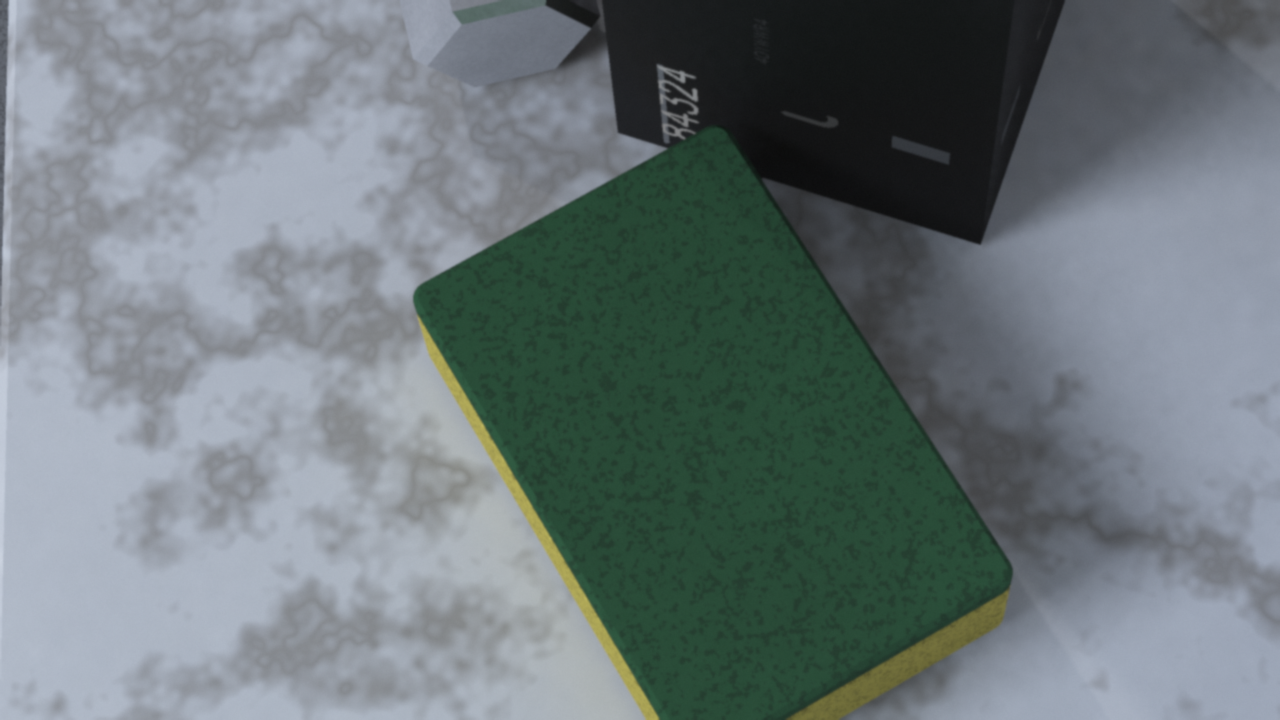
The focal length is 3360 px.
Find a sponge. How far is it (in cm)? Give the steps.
Location: (712, 447)
Endpoints: (567, 203), (865, 703)
Size in pixels = sqrt((865 - 567)**2 + (703 - 203)**2) = 582 px
Physical size ~ 10.3 cm
Depth = focal length * physical size / size in pixels = 3360 * 10.3 / 582 = 59.5 cm
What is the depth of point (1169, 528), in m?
0.606
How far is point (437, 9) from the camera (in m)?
0.618
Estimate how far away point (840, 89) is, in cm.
58.3
